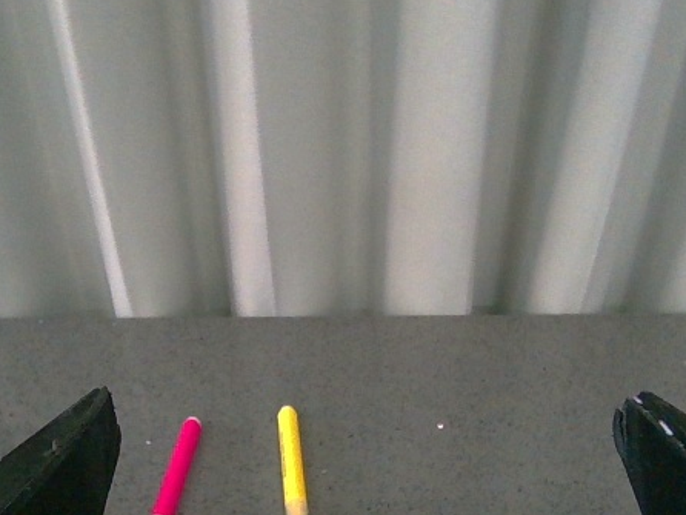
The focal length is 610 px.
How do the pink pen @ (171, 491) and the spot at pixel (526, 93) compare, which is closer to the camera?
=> the pink pen @ (171, 491)
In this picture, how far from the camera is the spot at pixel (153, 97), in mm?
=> 556 mm
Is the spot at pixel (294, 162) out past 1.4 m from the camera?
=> no
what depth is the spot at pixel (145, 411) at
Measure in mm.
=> 516 mm
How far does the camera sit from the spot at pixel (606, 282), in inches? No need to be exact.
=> 26 in
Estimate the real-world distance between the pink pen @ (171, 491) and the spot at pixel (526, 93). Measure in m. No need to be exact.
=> 0.47 m
